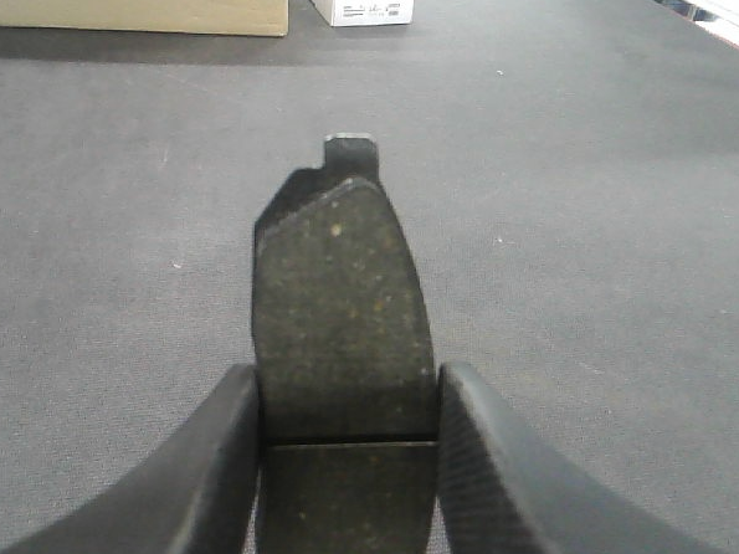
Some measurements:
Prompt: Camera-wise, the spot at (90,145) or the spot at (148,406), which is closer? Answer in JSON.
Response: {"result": "spot at (148,406)"}

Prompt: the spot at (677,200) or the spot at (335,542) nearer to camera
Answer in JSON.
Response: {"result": "spot at (335,542)"}

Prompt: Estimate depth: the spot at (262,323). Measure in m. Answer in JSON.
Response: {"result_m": 0.117}

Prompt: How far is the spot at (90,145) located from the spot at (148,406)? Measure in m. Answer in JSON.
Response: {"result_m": 0.349}

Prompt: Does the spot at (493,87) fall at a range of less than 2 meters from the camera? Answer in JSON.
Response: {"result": true}

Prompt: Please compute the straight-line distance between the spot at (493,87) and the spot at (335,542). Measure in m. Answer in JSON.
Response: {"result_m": 0.776}

